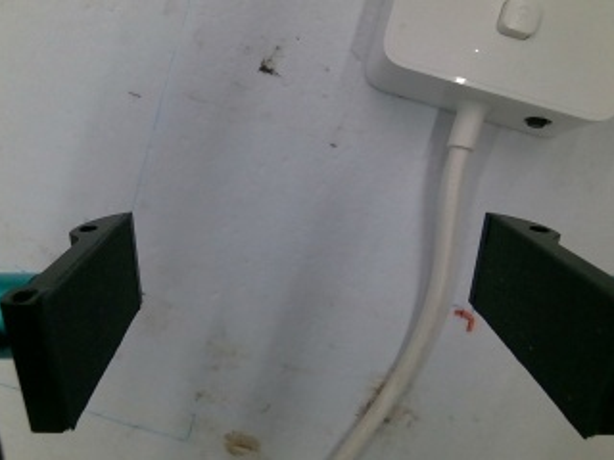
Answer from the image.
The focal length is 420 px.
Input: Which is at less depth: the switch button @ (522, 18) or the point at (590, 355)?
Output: I'd say the point at (590, 355).
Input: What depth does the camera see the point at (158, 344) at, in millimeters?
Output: 180 millimeters from the camera.
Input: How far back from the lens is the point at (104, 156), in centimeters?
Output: 17.5 centimeters, roughly.
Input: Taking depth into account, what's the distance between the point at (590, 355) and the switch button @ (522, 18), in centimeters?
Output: Around 12.3 centimeters.
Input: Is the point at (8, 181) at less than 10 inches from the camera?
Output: Yes.
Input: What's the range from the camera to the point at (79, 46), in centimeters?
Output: I'd say 17.2 centimeters.
